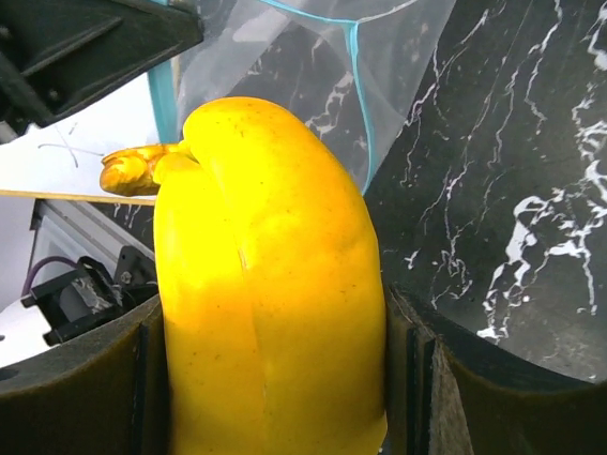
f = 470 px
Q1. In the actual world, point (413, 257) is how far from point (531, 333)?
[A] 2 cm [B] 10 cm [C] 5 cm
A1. B

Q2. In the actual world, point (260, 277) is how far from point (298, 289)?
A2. 1 cm

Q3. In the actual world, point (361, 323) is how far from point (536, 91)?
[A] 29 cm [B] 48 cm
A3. A

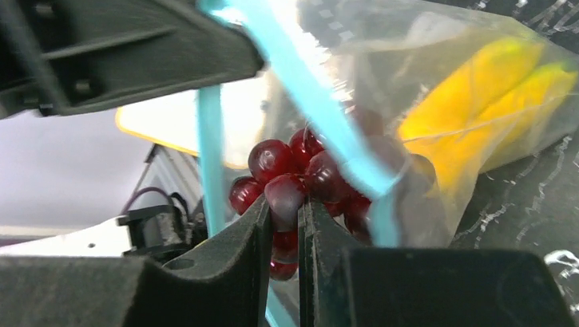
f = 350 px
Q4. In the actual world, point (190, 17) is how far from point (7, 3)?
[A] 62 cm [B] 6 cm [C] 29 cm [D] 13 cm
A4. B

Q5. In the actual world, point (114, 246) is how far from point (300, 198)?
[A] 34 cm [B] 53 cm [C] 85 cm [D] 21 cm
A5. A

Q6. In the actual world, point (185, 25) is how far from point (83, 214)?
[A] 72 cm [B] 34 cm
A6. A

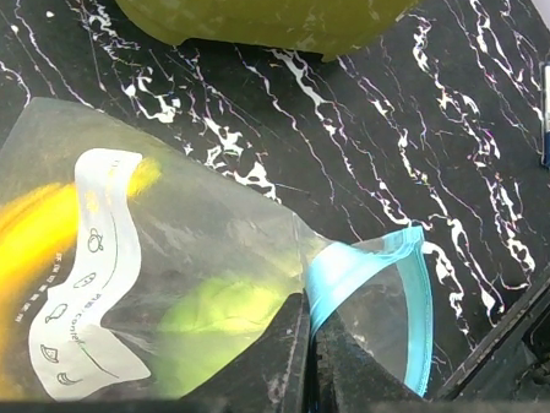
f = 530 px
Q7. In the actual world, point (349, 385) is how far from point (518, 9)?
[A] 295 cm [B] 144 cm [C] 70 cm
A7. C

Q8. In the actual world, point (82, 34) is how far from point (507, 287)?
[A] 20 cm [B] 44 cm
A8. B

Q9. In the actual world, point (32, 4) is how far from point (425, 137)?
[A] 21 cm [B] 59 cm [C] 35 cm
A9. C

